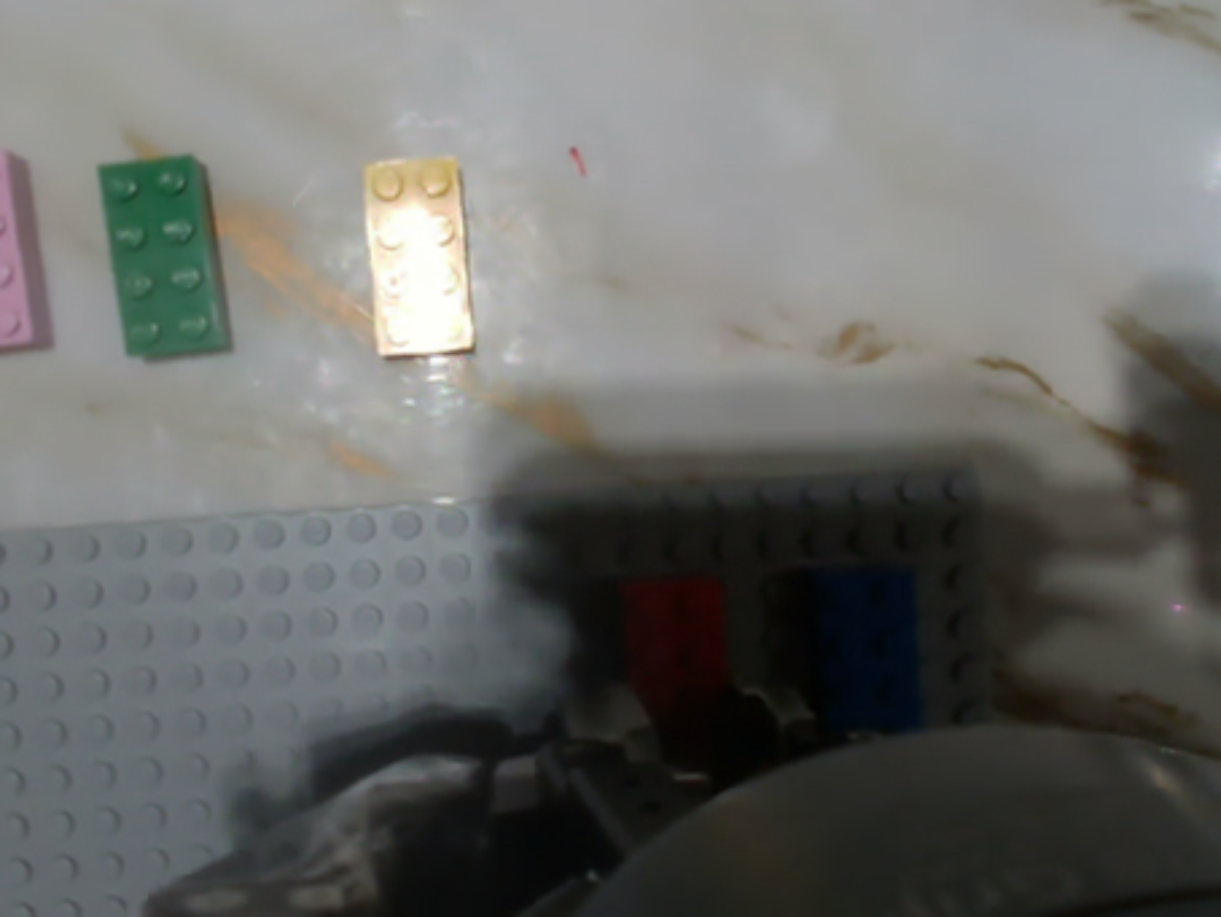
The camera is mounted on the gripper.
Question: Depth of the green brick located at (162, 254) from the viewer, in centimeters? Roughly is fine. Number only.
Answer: 20

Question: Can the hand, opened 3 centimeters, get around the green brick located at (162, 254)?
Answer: Yes

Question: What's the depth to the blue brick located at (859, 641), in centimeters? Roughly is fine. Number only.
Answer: 20

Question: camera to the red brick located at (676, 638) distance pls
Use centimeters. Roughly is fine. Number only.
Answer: 21

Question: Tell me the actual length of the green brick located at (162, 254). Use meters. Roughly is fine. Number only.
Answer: 0.03

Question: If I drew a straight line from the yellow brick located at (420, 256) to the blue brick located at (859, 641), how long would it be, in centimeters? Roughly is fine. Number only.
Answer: 10

